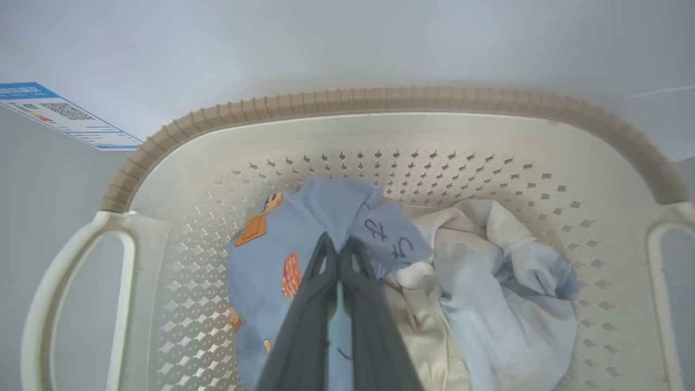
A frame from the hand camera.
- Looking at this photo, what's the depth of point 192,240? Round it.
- 18 centimeters
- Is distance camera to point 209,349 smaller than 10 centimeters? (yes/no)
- No
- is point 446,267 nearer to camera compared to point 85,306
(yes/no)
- Yes
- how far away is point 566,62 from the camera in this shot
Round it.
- 13 centimeters
